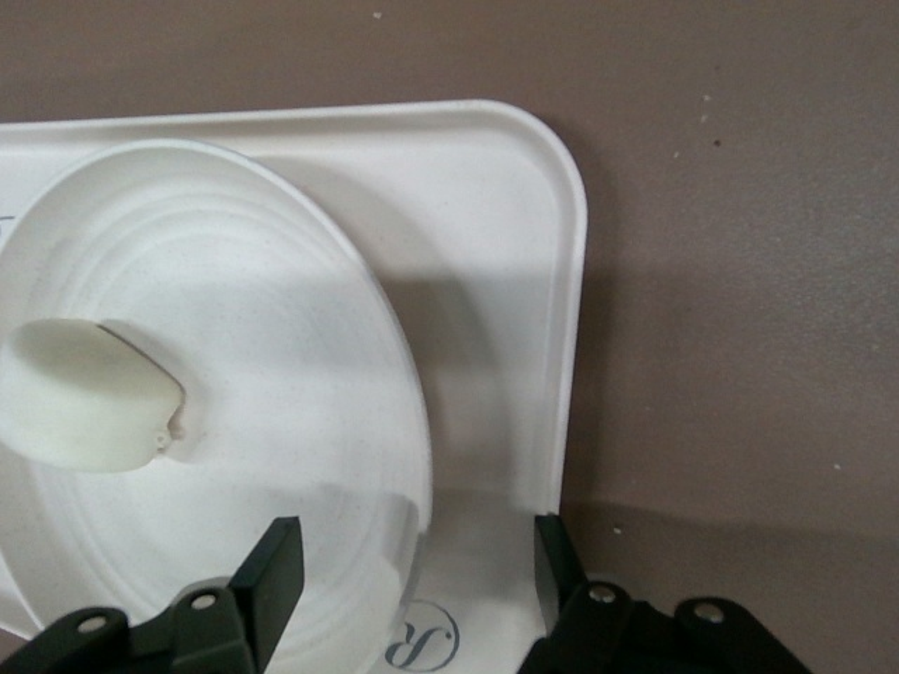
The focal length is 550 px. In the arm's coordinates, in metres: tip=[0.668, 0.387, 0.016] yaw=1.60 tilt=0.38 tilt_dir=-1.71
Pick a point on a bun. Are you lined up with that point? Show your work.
Bun: at (84, 393)
Spot straight below the gripper: (424, 530)
Offset right in the image ~ -0.107 m
Offset up in the image ~ 0.043 m
Image right, in the arm's axes = (cos(yaw), sin(yaw)) = (cos(1.60), sin(1.60)) = (-0.029, 1.000)
Image up, in the arm's axes = (-sin(yaw), cos(yaw)) = (-1.000, -0.029)
Move = offset right * image right + offset up * image up = -0.107 * (-0.029, 1.000) + 0.043 * (-1.000, -0.029) = (-0.040, -0.108) m
New position = tip + move = (0.668, 0.387) + (-0.040, -0.108) = (0.628, 0.279) m
Distance to move = sqrt((-0.040)**2 + (-0.108)**2) = 0.115 m
Lined up (within 0.02 m)? 0.115 >= 0.02, so no
